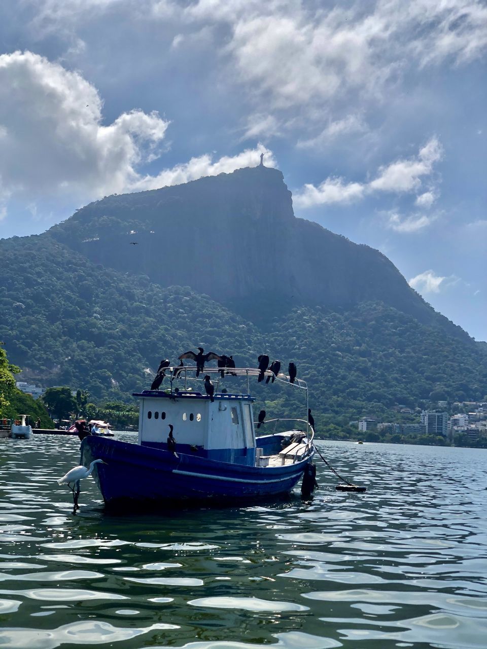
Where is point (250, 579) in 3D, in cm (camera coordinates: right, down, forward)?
(12, 439, 1088)

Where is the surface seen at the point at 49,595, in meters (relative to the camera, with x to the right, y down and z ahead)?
(-2.83, 3.96, 9.26)

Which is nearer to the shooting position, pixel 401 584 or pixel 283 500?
pixel 401 584

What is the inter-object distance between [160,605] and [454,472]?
45.9 meters

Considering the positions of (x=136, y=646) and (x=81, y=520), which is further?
(x=81, y=520)

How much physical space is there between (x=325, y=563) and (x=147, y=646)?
603cm

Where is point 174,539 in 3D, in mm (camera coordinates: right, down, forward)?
(-1562, 4893, 14375)

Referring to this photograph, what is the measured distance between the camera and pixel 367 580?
11164 millimetres

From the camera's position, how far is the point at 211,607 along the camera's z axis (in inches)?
354

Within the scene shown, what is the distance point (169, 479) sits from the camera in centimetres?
1888

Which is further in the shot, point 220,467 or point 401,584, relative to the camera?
point 220,467

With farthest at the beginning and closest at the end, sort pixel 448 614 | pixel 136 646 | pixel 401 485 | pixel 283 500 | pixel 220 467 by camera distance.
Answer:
1. pixel 401 485
2. pixel 283 500
3. pixel 220 467
4. pixel 448 614
5. pixel 136 646

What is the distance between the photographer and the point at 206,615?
339 inches

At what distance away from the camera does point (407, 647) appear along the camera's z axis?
7.75 meters

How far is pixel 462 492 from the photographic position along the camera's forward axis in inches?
1236

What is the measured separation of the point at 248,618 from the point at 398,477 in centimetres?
3331

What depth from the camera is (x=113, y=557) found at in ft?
39.7

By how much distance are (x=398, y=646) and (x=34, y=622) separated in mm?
4571

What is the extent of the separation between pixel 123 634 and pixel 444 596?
5483 millimetres

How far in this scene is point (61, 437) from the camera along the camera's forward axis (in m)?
76.2

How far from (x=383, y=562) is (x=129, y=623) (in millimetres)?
6613

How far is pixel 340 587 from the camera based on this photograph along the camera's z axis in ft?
34.8

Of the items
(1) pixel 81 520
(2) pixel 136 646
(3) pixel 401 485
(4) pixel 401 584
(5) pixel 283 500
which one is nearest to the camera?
(2) pixel 136 646
